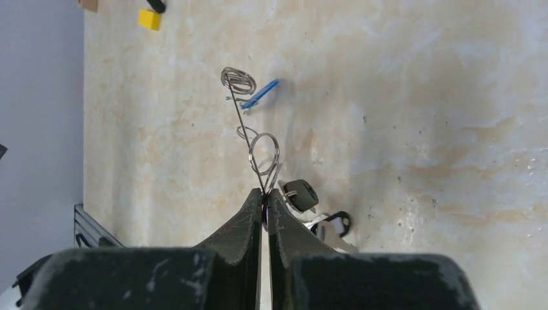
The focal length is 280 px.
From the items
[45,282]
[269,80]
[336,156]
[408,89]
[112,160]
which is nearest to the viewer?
[45,282]

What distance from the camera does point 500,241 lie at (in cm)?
18.1

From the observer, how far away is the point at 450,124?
0.20 metres

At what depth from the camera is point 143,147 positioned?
495 mm

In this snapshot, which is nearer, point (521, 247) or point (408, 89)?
point (521, 247)

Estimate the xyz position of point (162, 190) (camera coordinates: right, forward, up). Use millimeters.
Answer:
(-184, 460, -56)

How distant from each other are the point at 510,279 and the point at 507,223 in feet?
0.12

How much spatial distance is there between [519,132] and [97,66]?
737 millimetres

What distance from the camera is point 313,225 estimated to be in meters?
0.26

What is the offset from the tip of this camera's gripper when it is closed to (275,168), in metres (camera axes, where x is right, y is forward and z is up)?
(0.005, 0.151, 0.008)

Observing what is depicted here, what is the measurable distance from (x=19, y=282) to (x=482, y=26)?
0.69 metres

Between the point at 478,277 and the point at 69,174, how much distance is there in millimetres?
889

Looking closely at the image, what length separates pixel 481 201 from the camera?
0.611 ft

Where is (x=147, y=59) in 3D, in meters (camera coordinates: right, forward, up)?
(-0.217, 0.474, 0.167)

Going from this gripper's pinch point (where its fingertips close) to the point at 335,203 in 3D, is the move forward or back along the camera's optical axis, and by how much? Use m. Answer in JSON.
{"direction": "forward", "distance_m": 0.108}

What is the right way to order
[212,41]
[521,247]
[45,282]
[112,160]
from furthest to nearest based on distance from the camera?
[112,160] > [212,41] > [521,247] > [45,282]

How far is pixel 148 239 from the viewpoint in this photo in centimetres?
49.9

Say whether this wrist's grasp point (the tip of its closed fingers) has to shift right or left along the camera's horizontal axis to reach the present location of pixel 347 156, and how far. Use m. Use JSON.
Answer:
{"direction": "right", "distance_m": 0.069}

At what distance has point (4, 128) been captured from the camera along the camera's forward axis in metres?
0.63

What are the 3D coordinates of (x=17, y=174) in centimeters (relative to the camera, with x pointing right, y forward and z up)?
(-62.0, 66.6, -4.3)

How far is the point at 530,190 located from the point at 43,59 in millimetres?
904

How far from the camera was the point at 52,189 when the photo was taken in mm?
722

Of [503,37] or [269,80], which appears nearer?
[503,37]

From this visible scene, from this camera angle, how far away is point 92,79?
0.65 meters

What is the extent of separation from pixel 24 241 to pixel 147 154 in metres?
0.51

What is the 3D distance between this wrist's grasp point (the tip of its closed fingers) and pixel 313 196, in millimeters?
121

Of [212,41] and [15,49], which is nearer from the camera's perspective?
[212,41]
